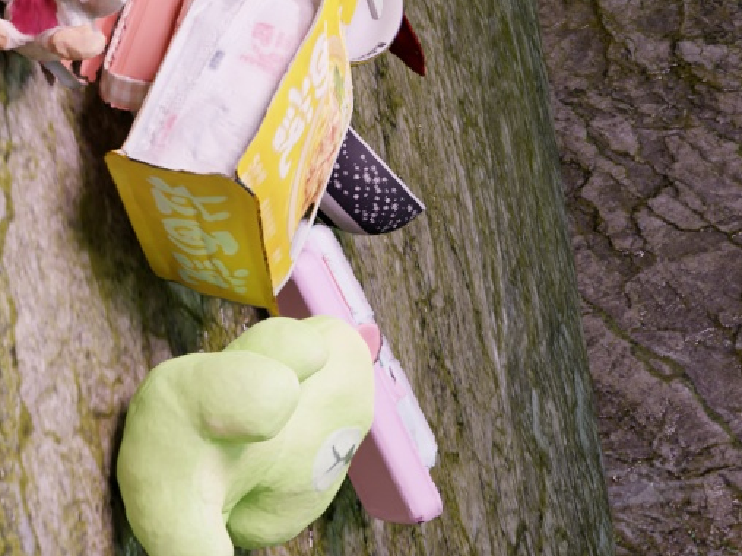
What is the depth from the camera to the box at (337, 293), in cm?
93.8
